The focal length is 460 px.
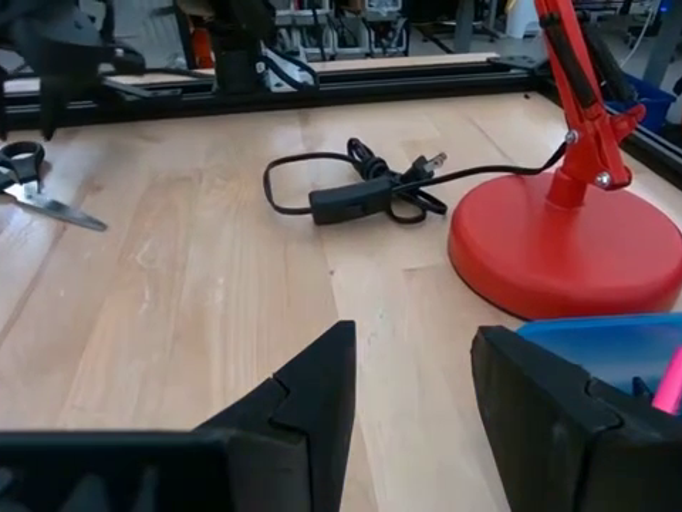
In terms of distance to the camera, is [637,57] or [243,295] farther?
[637,57]

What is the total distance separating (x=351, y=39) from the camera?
2021mm

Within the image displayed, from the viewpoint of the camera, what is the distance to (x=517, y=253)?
268 mm

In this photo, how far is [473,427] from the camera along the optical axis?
0.210 m

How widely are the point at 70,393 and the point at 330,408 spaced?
0.217m

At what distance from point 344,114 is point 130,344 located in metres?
0.354

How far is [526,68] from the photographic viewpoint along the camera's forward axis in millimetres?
568

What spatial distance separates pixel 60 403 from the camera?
0.232 metres

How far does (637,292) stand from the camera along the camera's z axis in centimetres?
24.1

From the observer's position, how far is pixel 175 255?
1.062 feet

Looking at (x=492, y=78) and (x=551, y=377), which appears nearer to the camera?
(x=551, y=377)

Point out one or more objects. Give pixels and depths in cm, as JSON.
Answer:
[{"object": "pink pen", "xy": [675, 377], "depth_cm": 19.7}]

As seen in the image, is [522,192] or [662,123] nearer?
[522,192]

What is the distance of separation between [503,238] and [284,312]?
0.463 ft

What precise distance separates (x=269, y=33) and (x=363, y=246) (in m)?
0.314

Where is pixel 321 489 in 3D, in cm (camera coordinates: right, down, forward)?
(-0.3, 3.4, 6.7)

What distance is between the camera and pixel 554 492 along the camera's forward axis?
6.6 cm

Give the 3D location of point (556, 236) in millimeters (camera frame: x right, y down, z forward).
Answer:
(134, -12, 278)
